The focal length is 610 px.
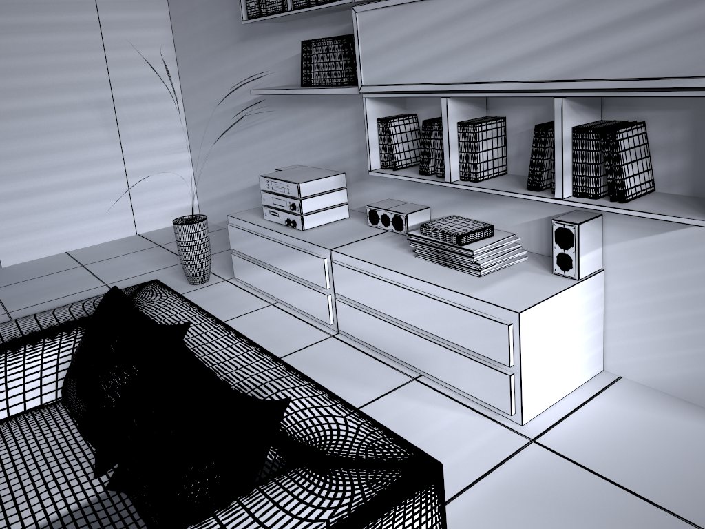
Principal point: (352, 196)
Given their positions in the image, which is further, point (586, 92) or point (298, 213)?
point (298, 213)

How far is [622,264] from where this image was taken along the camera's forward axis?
7.83 feet

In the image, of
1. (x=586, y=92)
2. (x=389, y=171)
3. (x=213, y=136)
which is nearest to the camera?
(x=586, y=92)

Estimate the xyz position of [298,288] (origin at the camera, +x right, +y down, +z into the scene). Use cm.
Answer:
(-29, 50, 330)

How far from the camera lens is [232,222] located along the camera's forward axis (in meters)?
3.86

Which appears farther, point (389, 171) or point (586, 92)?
point (389, 171)

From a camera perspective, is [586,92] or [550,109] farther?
[550,109]

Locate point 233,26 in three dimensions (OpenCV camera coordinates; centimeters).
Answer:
(-88, -125, 446)

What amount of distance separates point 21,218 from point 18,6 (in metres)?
1.63

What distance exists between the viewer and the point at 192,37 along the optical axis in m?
5.04

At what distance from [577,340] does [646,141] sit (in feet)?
2.67

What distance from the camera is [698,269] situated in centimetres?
216

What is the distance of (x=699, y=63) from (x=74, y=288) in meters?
3.89

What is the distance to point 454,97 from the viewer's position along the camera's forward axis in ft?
8.27

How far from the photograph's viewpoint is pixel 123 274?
4333 millimetres

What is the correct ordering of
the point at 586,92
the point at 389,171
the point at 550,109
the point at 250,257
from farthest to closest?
the point at 250,257
the point at 389,171
the point at 550,109
the point at 586,92

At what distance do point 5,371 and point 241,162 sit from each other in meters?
2.92

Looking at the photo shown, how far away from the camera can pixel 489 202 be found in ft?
9.39

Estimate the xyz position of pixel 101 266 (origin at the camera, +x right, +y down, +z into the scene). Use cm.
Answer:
(-188, 52, 455)

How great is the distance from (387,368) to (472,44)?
144 centimetres

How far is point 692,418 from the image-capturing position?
219 centimetres

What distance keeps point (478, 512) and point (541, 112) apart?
1.53 m

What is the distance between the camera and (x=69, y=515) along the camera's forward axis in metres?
1.55
